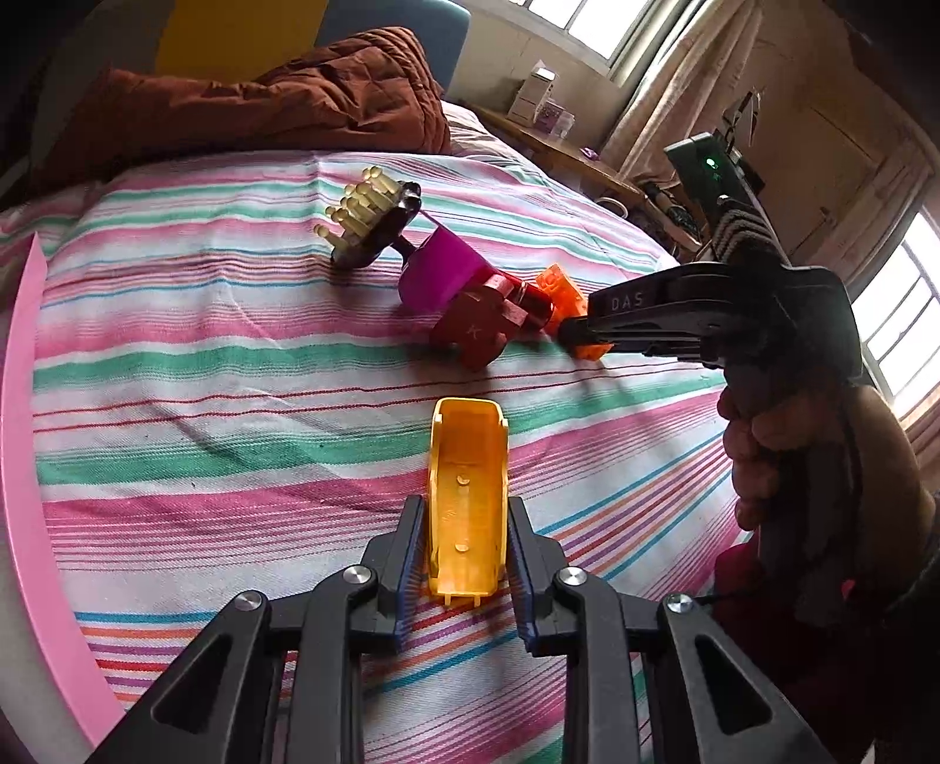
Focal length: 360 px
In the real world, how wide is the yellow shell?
2.6 centimetres wide.
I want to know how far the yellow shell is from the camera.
Maybe 12.1 centimetres.
